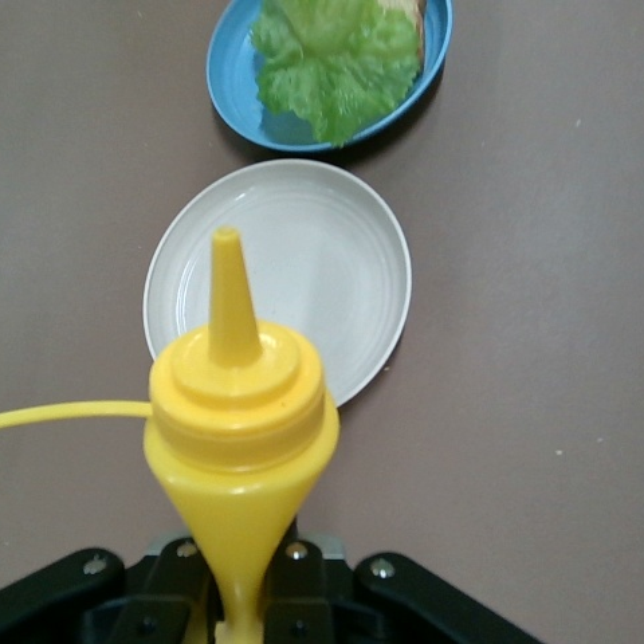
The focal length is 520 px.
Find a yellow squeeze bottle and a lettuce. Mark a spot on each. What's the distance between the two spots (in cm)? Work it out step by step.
Yellow squeeze bottle: pixel (242, 428), depth: about 10.6 cm
Lettuce: pixel (340, 67), depth: about 39.1 cm
Gap across the image: about 22.0 cm
Depth gap = 39.1 - 10.6 = 28.5 cm
Straight-line distance = sqrt(gap across the image^2 + depth gap^2) = sqrt(22.0^2 + 28.5^2) = 36.0 cm
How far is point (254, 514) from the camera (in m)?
0.114
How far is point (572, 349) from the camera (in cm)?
32.4
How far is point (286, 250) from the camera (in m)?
0.394
